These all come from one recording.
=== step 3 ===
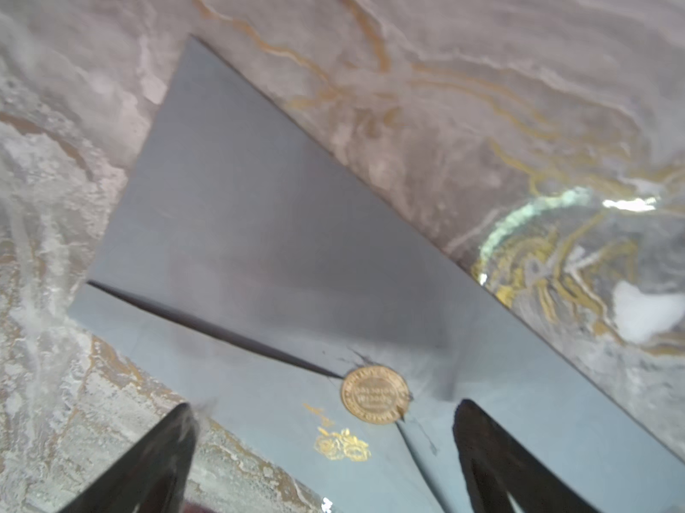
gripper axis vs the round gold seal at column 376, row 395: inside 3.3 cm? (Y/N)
Y
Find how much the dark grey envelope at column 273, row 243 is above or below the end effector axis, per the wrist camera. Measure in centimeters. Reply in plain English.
To line the gripper up with the dark grey envelope at column 273, row 243 in its own frame, it must move 5 cm up.
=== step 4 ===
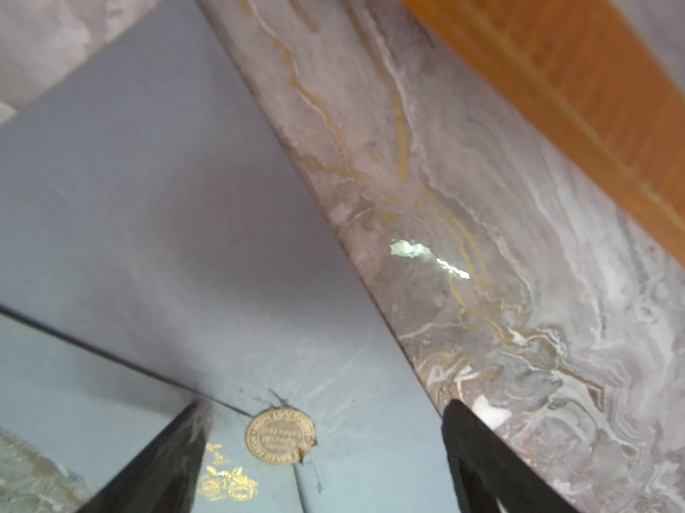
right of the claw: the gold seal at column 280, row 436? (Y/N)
N
